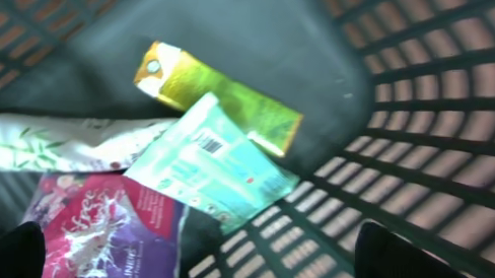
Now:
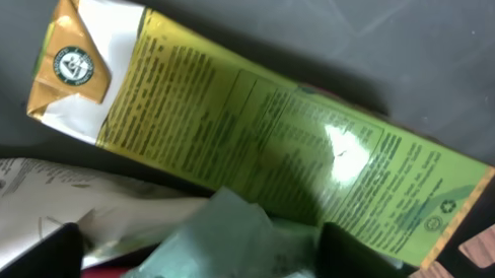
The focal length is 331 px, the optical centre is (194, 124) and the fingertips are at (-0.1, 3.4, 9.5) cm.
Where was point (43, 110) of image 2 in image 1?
[139, 81]
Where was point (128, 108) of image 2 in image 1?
[170, 83]
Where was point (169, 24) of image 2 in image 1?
[188, 56]
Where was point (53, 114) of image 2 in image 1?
[143, 82]
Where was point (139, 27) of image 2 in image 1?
[178, 55]
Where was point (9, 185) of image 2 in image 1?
[105, 125]
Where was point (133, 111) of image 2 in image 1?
[172, 84]
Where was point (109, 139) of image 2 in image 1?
[162, 93]
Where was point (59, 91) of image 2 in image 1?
[146, 75]
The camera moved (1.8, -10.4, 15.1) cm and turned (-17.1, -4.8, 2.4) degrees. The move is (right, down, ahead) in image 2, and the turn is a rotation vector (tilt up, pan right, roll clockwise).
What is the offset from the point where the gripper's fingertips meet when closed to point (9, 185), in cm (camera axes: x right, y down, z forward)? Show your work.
Same point in image 1: (105, 125)
Lens distortion: small
With the camera's turn undone = (105, 125) rotated by (17.1, 4.8, -2.4) degrees = (129, 28)
Shift in y = 28 − 185 = -157 px
Pixels from centre = 28 − 124 = -96 px
Depth = (focal length × move down − pixels from centre × move ahead) ÷ shift = (331 × (-10.4) − (-96) × 15.1) ÷ (-157) = (-3442.4 − (-1449.6)) ÷ (-157) = -1992.8 ÷ (-157) = 12.7 cm
Right of the camera = (x − centre x) × depth ÷ focal length = (9 − 194) × 12.7 ÷ 331 = -7.1 cm
Down from the camera = (y − centre y) × depth ÷ focal length = (185 − 124) × 12.7 ÷ 331 = 2.3 cm
From the fingertips = (right, down, depth) − fingertips = (-7.1, 2.3, 12.7) − (-0.1, 3.4, 9.5) = (-7.0, -1.1, 3.2) cm
Would closing now pinch that exact spot? no
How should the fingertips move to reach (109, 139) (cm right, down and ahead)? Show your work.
Same point in image 1: (162, 93)
Lens distortion: small
With the camera's turn undone = (162, 93) rotated by (17.1, 4.8, -2.4) degrees = (185, -11)
Shift in y = -11 − 139 = -150 px
Pixels from centre = -11 − 124 = -135 px
Depth = (focal length × move down − pixels from centre × move ahead) ÷ shift = (331 × (-10.4) − (-135) × 15.1) ÷ (-150) = (-3442.4 − (-2038.5)) ÷ (-150) = -1403.9 ÷ (-150) = 9.4 cm
Right of the camera = (x − centre x) × depth ÷ focal length = (109 − 194) × 9.4 ÷ 331 = -2.4 cm
Down from the camera = (y − centre y) × depth ÷ focal length = (139 − 124) × 9.4 ÷ 331 = 0.4 cm
From the fingertips = (right, down, depth) − fingertips = (-2.4, 0.4, 9.4) − (-0.1, 3.4, 9.5) = (-2.3, -3.0, -0.1) cm
Would closing now pinch that exact spot? no
